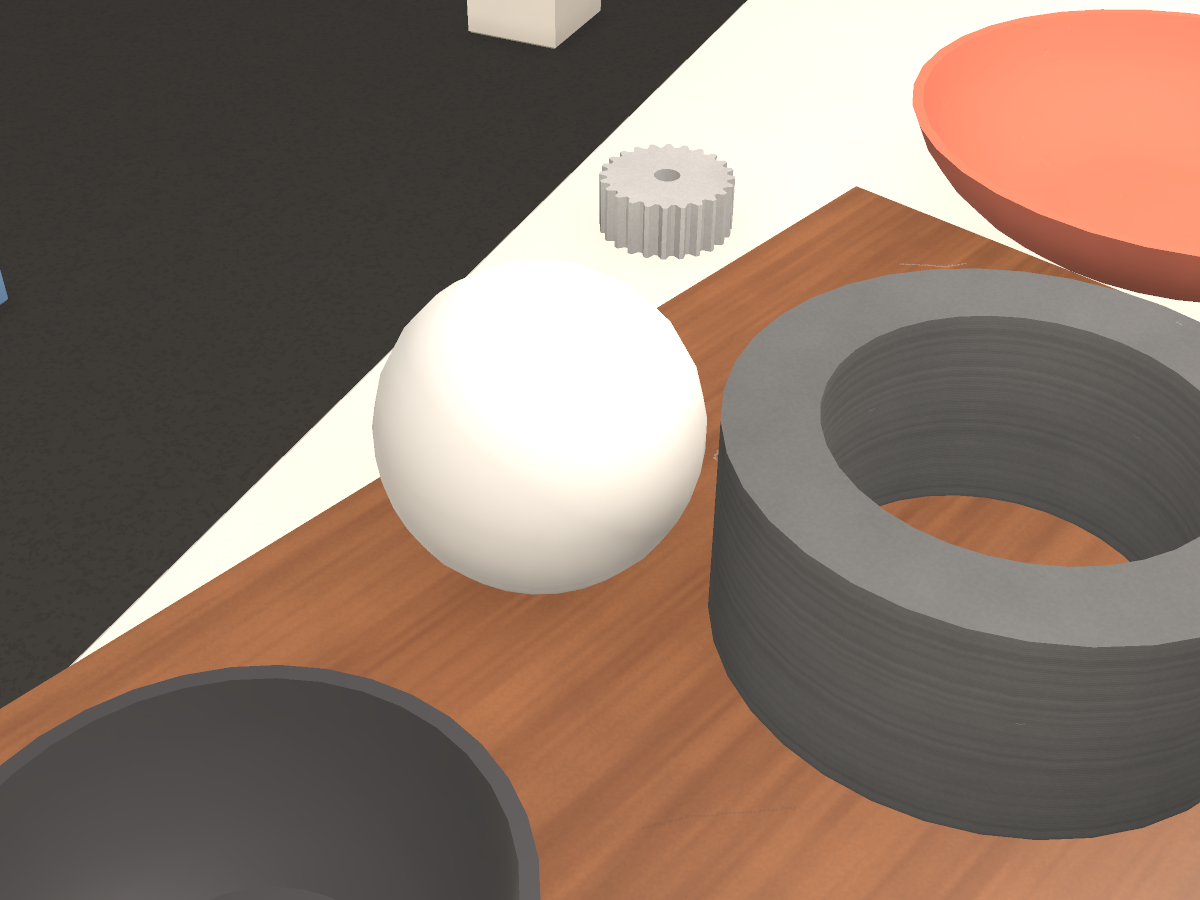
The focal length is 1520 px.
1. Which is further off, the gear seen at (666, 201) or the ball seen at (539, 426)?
The gear, by depth.
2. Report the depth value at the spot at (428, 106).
Estimated at 99.4 inches.
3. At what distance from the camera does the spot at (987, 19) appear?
It's about 21.9 inches away.
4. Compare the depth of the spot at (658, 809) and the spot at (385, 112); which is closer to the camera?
That's the spot at (658, 809).
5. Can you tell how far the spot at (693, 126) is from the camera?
Around 19.2 inches.
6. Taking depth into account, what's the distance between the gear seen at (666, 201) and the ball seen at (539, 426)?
Approximately 6.3 inches.
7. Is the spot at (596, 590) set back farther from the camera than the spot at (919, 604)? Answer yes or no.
Yes.
